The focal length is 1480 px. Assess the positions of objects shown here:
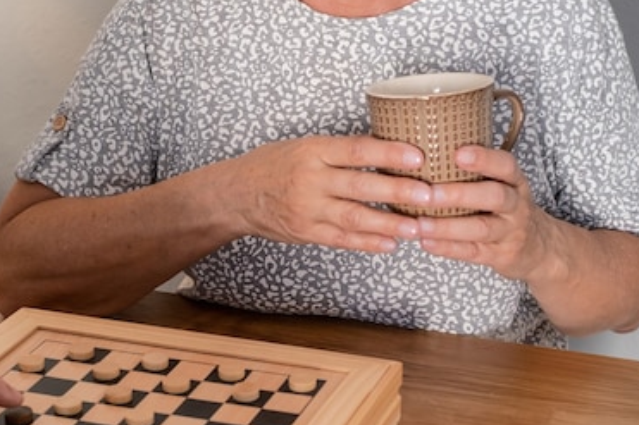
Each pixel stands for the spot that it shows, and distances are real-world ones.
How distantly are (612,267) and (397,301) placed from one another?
26cm

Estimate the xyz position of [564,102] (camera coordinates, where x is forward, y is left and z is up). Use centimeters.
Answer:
(179, -29, 13)

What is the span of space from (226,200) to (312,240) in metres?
0.12

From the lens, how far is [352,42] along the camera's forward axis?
1802mm

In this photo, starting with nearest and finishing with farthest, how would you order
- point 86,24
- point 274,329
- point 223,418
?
point 223,418, point 274,329, point 86,24

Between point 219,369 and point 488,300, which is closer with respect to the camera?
point 219,369

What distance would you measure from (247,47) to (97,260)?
13.6 inches

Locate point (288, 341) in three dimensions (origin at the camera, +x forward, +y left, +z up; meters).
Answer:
(1.65, 0.03, -0.14)

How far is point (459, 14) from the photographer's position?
1794 mm

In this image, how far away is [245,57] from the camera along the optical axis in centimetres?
185

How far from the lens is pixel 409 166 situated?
4.60ft

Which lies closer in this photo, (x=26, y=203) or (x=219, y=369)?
(x=219, y=369)

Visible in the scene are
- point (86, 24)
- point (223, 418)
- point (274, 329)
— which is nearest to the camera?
point (223, 418)

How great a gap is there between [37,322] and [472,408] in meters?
0.46

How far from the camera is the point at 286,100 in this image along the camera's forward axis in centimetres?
183

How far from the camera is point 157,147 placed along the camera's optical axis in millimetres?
1897

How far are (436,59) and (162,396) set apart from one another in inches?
24.1

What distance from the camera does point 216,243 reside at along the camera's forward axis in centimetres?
167

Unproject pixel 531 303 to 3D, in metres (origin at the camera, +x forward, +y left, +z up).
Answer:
(1.93, -0.28, -0.12)

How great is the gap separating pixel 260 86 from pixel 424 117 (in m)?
0.50

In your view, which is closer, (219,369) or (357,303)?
(219,369)

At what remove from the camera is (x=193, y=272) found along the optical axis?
1.85 meters

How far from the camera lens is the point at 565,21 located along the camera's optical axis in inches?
70.6
